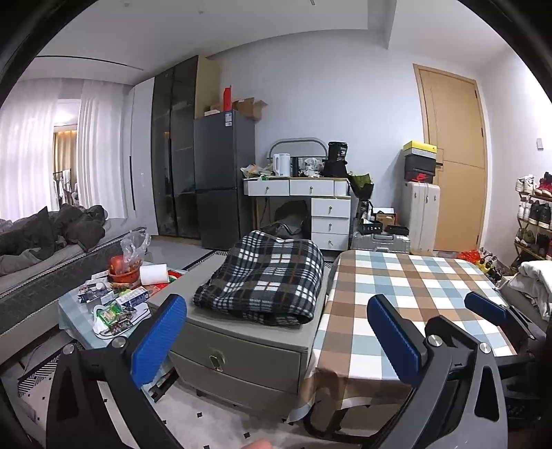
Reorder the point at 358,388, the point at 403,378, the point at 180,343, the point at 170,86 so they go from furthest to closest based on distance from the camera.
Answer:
the point at 170,86, the point at 180,343, the point at 358,388, the point at 403,378

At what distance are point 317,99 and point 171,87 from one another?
157.0cm

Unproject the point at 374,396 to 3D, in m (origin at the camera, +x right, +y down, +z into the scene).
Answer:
(0.131, 0.211, 0.201)

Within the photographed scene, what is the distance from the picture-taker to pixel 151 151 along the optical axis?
2047 mm

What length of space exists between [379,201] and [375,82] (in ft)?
3.775

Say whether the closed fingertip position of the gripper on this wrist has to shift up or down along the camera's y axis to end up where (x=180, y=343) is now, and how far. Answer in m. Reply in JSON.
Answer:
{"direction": "down", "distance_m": 0.156}

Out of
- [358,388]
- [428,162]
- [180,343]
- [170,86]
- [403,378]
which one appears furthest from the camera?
[170,86]

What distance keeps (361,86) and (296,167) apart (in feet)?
3.479

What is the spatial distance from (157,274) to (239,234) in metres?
1.341

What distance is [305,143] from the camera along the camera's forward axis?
182.9 cm

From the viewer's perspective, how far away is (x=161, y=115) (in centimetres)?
188.6

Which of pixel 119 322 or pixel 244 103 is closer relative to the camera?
pixel 119 322

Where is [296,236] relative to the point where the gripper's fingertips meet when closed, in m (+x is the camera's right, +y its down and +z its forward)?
(0.173, -0.023, 1.630)

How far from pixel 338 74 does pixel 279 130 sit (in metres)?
0.833

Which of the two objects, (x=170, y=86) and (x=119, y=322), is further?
(x=170, y=86)

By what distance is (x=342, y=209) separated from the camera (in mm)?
1516

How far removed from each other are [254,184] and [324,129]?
32.88 inches

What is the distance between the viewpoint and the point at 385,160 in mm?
1640

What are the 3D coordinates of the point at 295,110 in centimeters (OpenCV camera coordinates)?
(19.5, -118.7, 180.4)

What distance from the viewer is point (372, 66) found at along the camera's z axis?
142.9 cm

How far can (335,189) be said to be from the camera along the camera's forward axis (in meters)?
1.506

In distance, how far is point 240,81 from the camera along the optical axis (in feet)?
6.211

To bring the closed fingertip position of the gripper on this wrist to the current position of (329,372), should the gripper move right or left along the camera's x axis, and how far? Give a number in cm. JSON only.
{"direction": "right", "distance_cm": 6.8}

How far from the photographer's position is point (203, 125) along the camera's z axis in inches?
66.87

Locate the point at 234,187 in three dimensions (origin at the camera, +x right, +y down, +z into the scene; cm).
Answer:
(-33.7, -39.2, 174.5)

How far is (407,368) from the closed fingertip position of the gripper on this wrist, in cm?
8.9

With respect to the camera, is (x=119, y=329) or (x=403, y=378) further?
(x=119, y=329)
